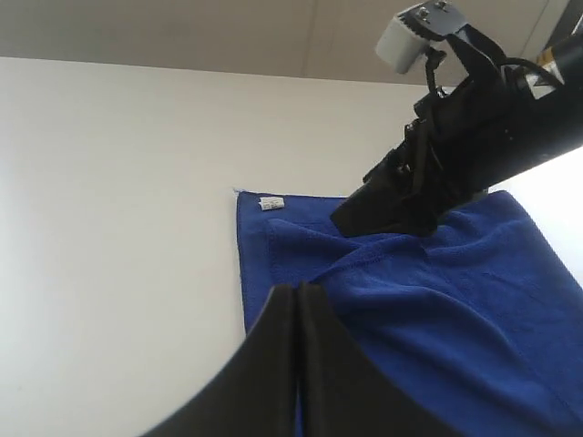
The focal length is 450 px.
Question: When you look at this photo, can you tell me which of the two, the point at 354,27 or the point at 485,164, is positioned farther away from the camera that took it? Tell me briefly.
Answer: The point at 354,27 lies farther out.

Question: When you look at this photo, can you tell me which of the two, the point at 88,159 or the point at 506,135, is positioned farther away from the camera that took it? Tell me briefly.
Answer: The point at 88,159 lies farther out.

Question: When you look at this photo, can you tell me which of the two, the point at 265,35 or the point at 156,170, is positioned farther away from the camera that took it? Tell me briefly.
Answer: The point at 265,35 lies farther out.

